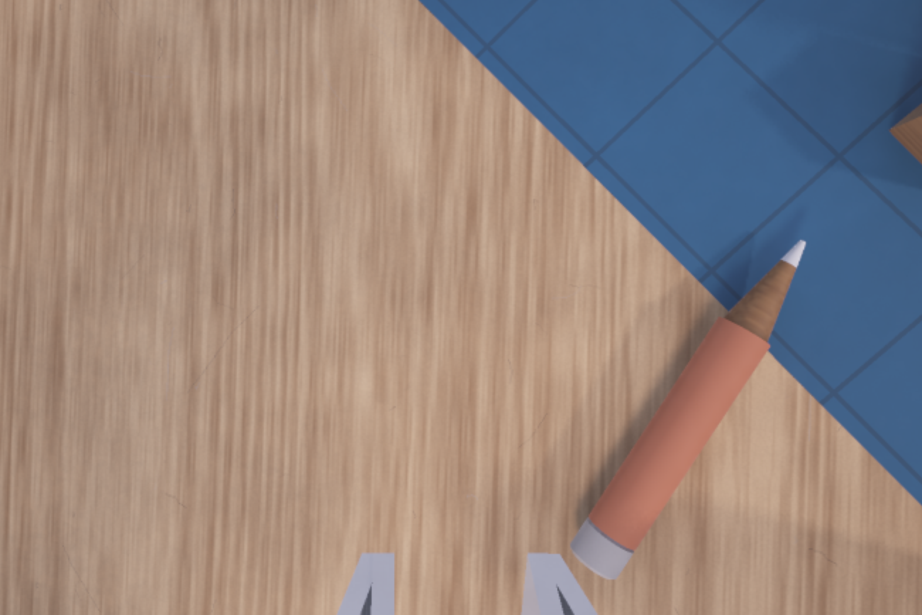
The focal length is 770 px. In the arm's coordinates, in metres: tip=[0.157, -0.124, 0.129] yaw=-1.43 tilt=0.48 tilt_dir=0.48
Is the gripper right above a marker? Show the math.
Marker: at (682, 425)
Going straight down, the gripper lands at: (495, 427)
Offset right in the picture ≈ 0.054 m
Offset up in the picture ≈ 0.005 m
Picture right, in the arm's axes = (cos(yaw), sin(yaw)) = (cos(-1.43), sin(-1.43)) = (0.140, -0.990)
Picture up, in the arm's axes = (-sin(yaw), cos(yaw)) = (0.990, 0.140)
Move = offset right · picture right + offset up · picture up = 0.054 · (0.140, -0.990) + 0.005 · (0.990, 0.140) = (0.013, -0.053) m
New position = tip + move = (0.157, -0.124) + (0.013, -0.053) = (0.170, -0.177) m
Distance to move = √(0.013² + (-0.053)²) = 0.055 m
Lined up (within 0.02 m)? 0.055 ≥ 0.02, so no
